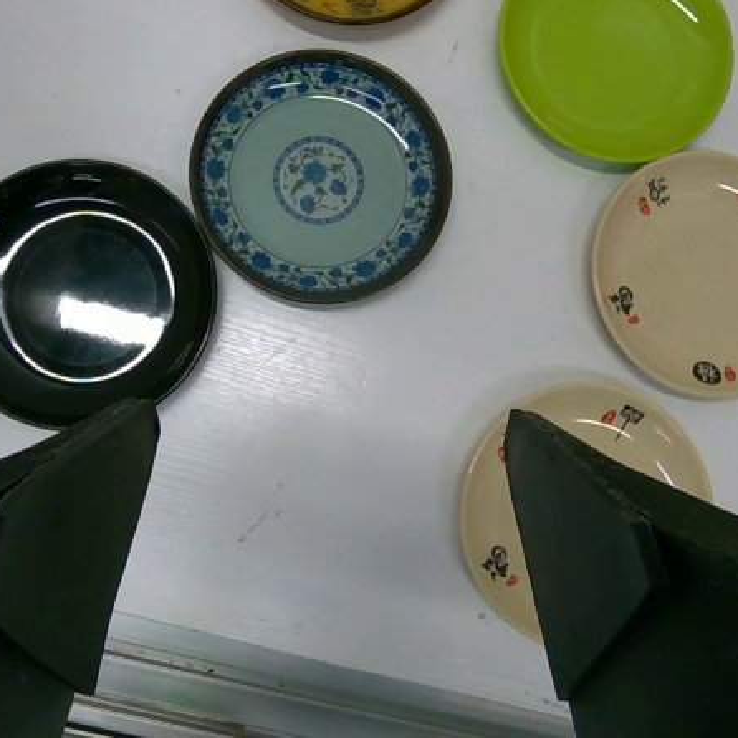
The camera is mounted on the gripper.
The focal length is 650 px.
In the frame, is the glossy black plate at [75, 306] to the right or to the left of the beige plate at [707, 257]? Left
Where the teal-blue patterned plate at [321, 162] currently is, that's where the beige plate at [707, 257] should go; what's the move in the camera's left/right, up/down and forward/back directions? Left: 24.1 cm, then up: 5.3 cm, then back: 1.9 cm
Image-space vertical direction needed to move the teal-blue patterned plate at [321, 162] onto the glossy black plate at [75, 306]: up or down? Down
